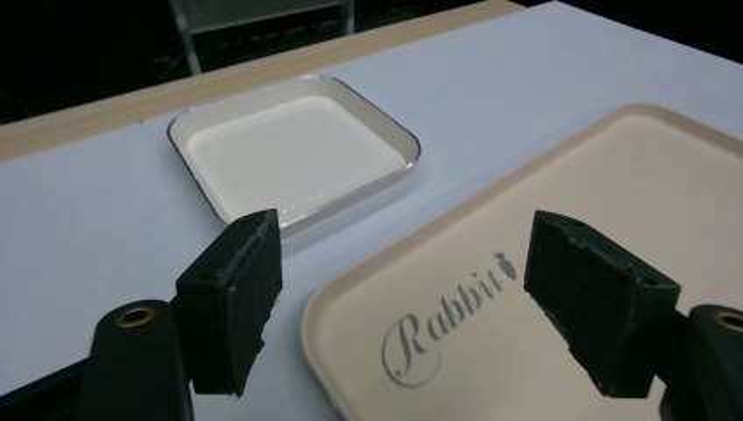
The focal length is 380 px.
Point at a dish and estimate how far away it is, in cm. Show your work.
Position in the image: (290, 153)
Edges: (202, 191), (374, 105)
Span in pixels = sqrt((374 - 202)**2 + (191 - 105)**2) = 192 px
Physical span ~ 15.6 cm
Distance = focal length * physical span / span in pixels = 380 * 15.6 / 192 = 30.9 cm
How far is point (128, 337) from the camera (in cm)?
6.0
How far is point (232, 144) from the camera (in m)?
0.31
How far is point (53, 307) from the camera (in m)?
0.21
